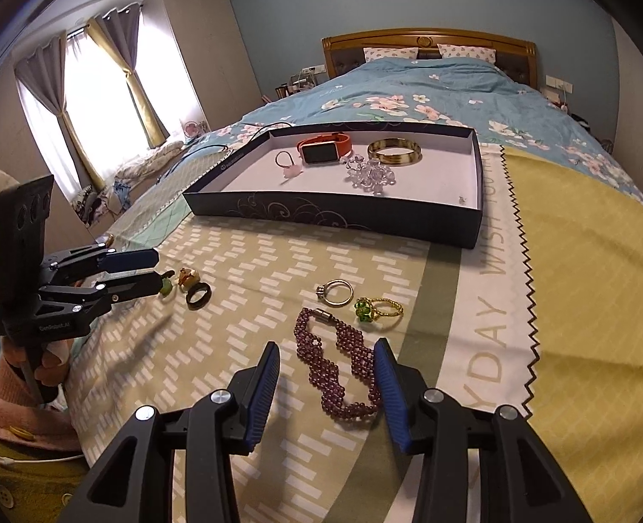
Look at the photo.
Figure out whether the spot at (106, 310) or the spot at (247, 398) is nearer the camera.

spot at (247, 398)

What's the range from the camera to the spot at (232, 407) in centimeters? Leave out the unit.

7.1

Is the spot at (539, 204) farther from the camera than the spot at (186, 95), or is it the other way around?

spot at (186, 95)

